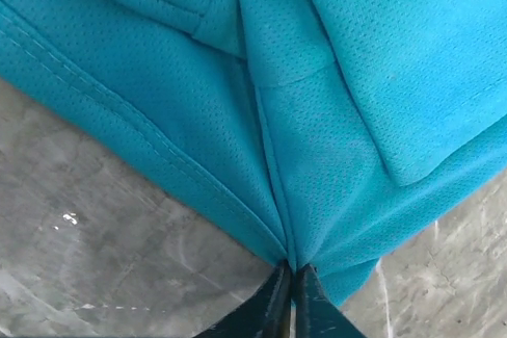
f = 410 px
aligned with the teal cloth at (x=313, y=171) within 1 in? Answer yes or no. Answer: No
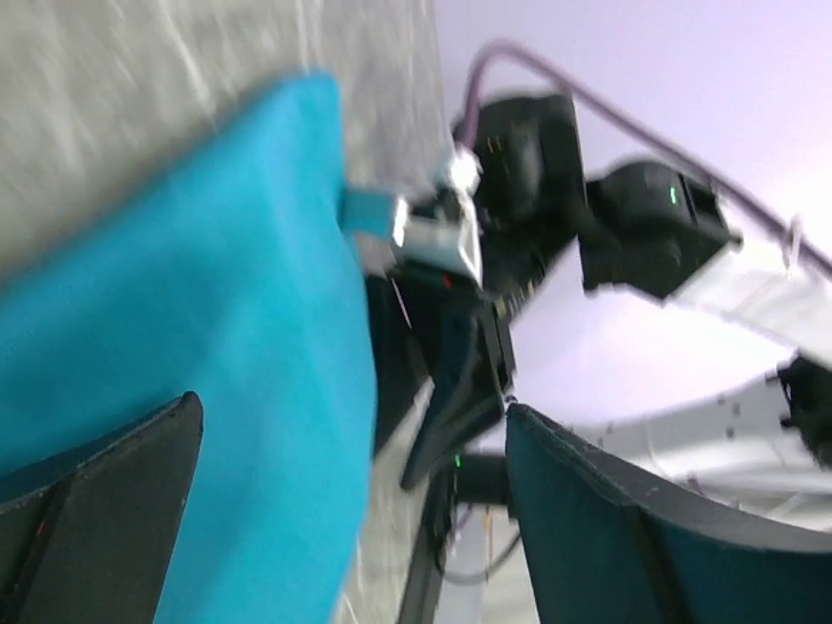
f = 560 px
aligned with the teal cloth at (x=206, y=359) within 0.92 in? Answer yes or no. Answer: No
